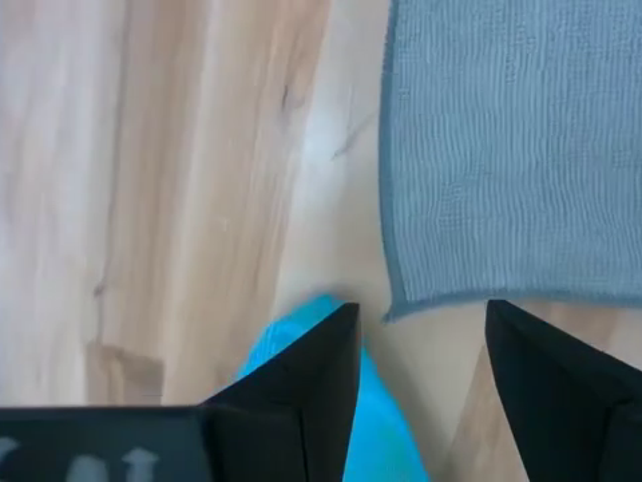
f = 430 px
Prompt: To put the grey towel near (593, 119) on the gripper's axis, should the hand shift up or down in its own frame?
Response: up

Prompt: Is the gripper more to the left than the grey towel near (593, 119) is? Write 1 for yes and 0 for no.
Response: 1

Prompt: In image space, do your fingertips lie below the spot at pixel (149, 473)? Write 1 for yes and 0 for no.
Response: 0

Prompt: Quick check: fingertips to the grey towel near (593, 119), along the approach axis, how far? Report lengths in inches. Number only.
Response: 2.4

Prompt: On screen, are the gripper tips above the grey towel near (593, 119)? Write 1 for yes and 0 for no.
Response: 0

